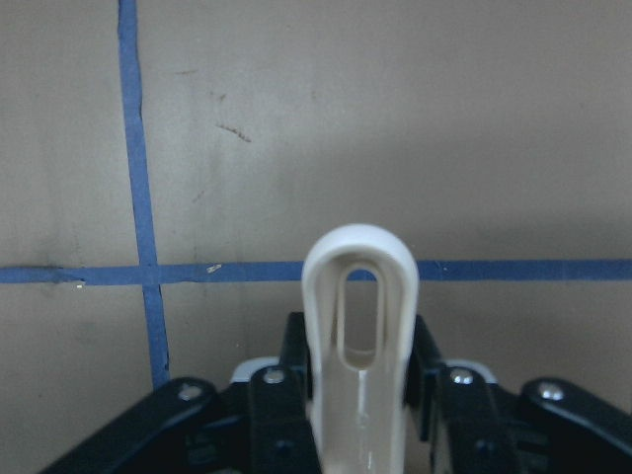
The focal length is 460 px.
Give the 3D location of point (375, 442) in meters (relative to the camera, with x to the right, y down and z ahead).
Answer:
(0.018, 0.069, 0.152)

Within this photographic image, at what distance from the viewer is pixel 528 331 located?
210 millimetres

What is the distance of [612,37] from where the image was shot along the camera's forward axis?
196 mm

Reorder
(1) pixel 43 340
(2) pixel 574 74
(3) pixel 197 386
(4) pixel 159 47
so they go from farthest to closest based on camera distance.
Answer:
(1) pixel 43 340 > (4) pixel 159 47 > (2) pixel 574 74 > (3) pixel 197 386

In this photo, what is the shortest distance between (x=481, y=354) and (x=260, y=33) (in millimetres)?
184

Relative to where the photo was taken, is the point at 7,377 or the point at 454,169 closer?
the point at 454,169

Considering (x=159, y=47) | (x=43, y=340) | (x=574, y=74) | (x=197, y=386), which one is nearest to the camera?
(x=197, y=386)

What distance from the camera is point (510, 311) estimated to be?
0.211 metres

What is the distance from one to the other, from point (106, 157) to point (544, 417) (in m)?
0.222

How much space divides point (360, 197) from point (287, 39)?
0.082 metres

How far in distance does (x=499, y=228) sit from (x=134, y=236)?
17.9 cm

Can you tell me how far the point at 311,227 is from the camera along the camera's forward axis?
0.725 feet

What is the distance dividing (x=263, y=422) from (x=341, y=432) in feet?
0.235

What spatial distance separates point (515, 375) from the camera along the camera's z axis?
0.212 meters

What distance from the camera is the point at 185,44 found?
0.224 meters

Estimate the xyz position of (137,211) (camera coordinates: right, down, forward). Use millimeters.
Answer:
(-93, -12, 234)

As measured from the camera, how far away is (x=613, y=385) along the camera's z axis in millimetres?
207

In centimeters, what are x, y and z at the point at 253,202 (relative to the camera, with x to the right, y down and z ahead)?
(-3.3, -1.6, 22.4)

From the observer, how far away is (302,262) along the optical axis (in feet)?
0.731

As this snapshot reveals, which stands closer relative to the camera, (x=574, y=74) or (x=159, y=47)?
(x=574, y=74)

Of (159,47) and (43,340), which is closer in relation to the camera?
(159,47)

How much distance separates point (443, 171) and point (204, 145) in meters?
0.116

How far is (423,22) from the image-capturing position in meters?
0.207
